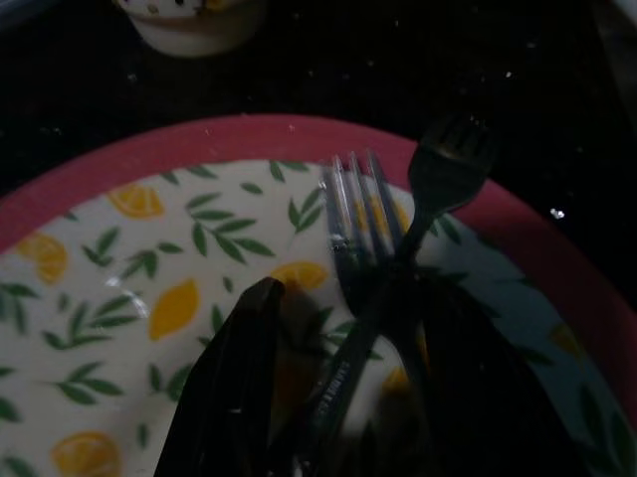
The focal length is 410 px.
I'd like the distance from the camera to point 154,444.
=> 0.102 metres
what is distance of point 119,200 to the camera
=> 0.131 metres
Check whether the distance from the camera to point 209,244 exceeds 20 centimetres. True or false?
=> false
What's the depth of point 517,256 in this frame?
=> 0.117 metres
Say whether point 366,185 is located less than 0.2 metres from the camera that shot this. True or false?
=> true
